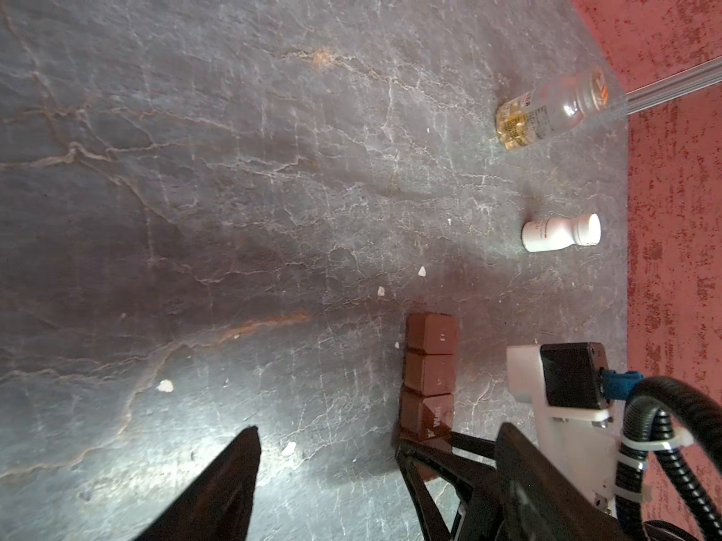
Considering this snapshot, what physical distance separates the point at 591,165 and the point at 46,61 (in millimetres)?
660

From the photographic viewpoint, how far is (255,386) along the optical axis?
18.3 centimetres

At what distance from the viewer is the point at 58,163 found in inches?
5.52

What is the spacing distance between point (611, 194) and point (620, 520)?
2.027 feet

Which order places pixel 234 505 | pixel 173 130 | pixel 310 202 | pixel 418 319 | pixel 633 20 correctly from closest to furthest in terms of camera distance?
pixel 234 505, pixel 173 130, pixel 310 202, pixel 418 319, pixel 633 20

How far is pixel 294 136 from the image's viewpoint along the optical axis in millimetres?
202

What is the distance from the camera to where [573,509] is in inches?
2.40

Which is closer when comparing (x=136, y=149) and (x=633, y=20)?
(x=136, y=149)

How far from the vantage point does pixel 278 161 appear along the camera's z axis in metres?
0.196

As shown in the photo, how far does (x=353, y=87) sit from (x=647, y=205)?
30.22 inches

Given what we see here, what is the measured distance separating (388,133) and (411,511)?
0.290 metres

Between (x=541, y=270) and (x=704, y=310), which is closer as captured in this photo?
(x=541, y=270)

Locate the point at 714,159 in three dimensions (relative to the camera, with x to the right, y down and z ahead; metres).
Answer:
(0.708, -0.208, 0.567)

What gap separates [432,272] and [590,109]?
0.211m

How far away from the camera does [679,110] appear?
62.0 cm

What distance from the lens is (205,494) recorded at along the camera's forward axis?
7.1 centimetres

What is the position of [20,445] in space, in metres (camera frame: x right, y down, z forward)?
(-0.137, 0.066, 0.131)

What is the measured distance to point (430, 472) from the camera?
0.220 m

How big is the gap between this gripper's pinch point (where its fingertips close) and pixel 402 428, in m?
0.163

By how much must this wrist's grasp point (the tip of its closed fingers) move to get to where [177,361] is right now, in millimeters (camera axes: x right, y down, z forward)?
(-98, -7, 68)

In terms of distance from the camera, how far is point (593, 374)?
14.9 cm

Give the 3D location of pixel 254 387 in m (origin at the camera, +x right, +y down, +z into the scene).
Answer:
(-0.062, 0.064, 0.183)

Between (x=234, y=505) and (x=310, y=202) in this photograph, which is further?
(x=310, y=202)

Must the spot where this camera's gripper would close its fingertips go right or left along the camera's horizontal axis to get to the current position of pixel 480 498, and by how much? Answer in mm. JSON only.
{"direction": "right", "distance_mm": 58}

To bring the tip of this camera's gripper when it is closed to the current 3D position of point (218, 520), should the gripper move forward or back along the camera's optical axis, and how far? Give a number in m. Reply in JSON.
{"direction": "back", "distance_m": 0.021}

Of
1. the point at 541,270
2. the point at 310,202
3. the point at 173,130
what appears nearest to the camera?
the point at 173,130

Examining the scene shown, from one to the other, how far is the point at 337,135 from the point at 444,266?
143 millimetres
